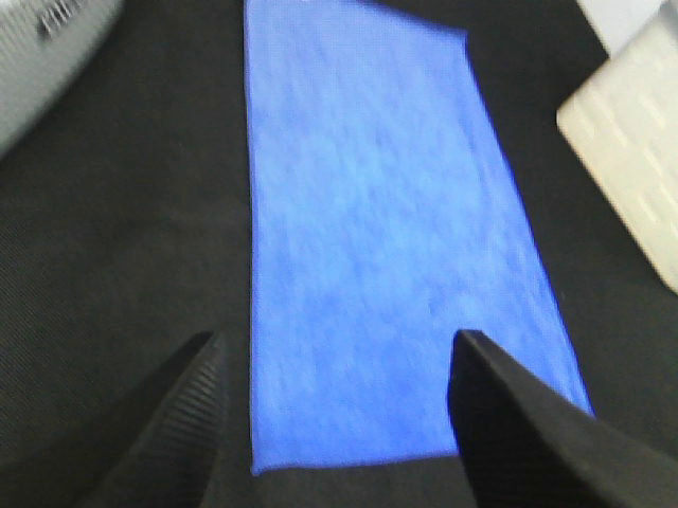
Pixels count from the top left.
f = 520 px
In the approach direction, what's the distance between the fingertips and the fabric at [394, 243] in centimeters? Roughly is fine. Leave out the unit. Answer: 36
What lateral correction lines the TCP up with the fabric at [394, 243] in centimeters? Roughly is fine. Leave out the unit. Use signs: + is right. Answer: +6
